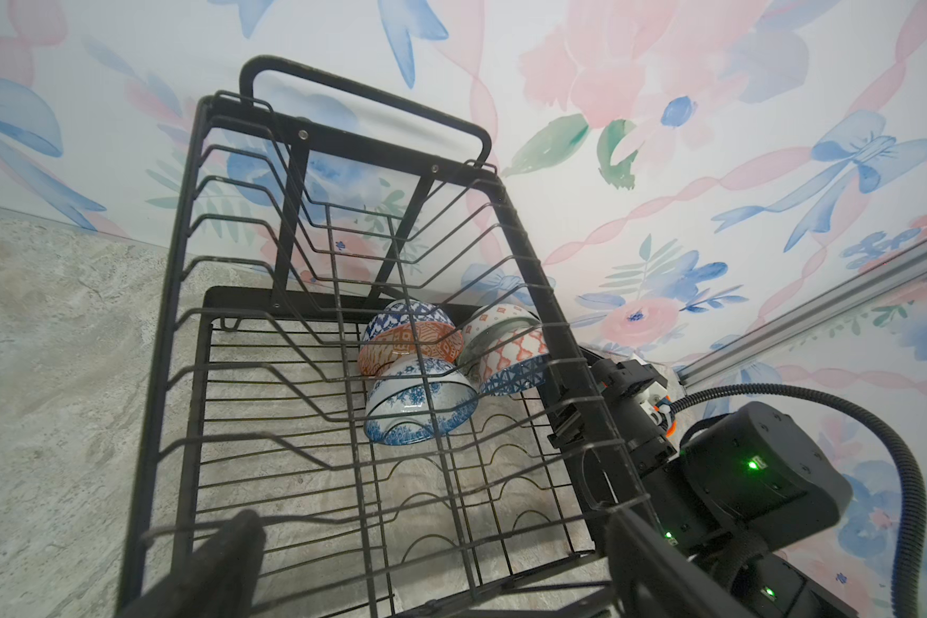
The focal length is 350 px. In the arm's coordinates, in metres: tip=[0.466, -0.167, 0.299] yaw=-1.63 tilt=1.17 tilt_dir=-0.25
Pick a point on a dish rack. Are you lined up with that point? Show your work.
Dish rack: at (410, 533)
Spot straight below the gripper: (296, 593)
Offset right in the picture ~ 0.092 m
Offset up in the picture ~ 0.043 m
Picture right, in the arm's axes = (cos(yaw), sin(yaw)) = (cos(-1.63), sin(-1.63)) = (-0.059, -0.998)
Picture up, in the arm's axes = (-sin(yaw), cos(yaw)) = (0.998, -0.059)
Move = offset right * picture right + offset up * picture up = 0.092 * (-0.059, -0.998) + 0.043 * (0.998, -0.059) = (0.037, -0.094) m
Target = tip + move = (0.466, -0.167) + (0.037, -0.094) = (0.503, -0.261) m
Distance to move = sqrt(0.037**2 + (-0.094)**2) = 0.101 m
Lined up (within 0.02 m)? 0.101 >= 0.02, so no
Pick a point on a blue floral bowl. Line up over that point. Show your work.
Blue floral bowl: at (400, 432)
Spot straight below the gripper: (296, 593)
Offset right in the picture ~ 0.069 m
Offset up in the picture ~ 0.124 m
Picture right, in the arm's axes = (cos(yaw), sin(yaw)) = (cos(-1.63), sin(-1.63)) = (-0.059, -0.998)
Picture up, in the arm's axes = (-sin(yaw), cos(yaw)) = (0.998, -0.059)
Move = offset right * picture right + offset up * picture up = 0.069 * (-0.059, -0.998) + 0.124 * (0.998, -0.059) = (0.120, -0.076) m
Target = tip + move = (0.466, -0.167) + (0.120, -0.076) = (0.586, -0.243) m
Distance to move = sqrt(0.120**2 + (-0.076)**2) = 0.142 m
Already lined up (within 0.02 m)? 0.142 >= 0.02, so no
